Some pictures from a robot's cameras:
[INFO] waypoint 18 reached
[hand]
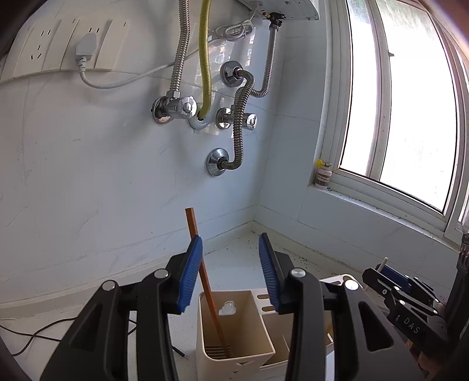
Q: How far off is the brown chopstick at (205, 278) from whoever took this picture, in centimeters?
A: approximately 15.7cm
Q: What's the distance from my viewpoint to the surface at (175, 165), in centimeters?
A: approximately 32.4cm
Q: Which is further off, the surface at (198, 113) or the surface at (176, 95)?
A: the surface at (198, 113)
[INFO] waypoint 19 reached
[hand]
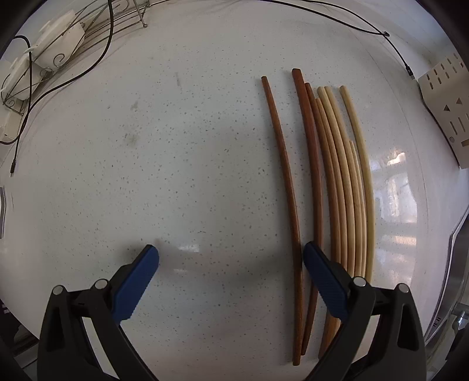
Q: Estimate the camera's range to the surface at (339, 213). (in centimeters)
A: approximately 11.5cm
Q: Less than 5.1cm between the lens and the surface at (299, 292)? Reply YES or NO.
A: NO
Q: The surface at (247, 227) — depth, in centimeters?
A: approximately 11.8cm
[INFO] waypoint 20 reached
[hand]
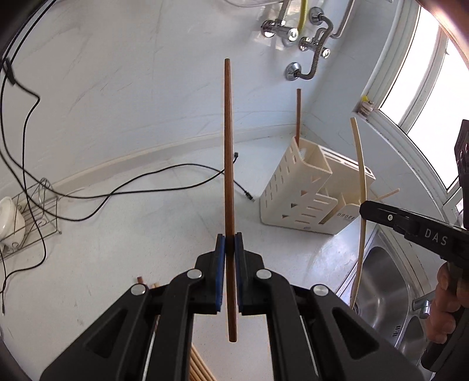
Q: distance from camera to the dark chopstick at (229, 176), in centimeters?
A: approximately 13.0cm
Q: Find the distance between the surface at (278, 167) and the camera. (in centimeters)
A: approximately 32.7cm
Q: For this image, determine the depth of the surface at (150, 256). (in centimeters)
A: approximately 27.4cm
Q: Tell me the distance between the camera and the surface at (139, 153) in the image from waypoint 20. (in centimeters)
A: approximately 36.4cm
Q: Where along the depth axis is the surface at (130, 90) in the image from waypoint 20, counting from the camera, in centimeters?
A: approximately 24.5cm
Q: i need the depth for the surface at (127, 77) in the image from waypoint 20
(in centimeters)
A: approximately 22.1cm
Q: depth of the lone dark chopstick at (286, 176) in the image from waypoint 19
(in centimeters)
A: approximately 11.9cm
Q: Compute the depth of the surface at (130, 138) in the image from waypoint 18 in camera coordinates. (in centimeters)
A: approximately 23.9cm
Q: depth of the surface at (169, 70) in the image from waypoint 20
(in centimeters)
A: approximately 25.9cm
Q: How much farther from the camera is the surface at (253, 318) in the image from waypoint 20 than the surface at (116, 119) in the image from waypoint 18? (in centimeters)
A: 3.8cm
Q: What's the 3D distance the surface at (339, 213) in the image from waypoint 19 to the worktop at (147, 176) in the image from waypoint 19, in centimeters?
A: approximately 14.3cm
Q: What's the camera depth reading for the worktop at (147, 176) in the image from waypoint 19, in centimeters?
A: approximately 12.0cm
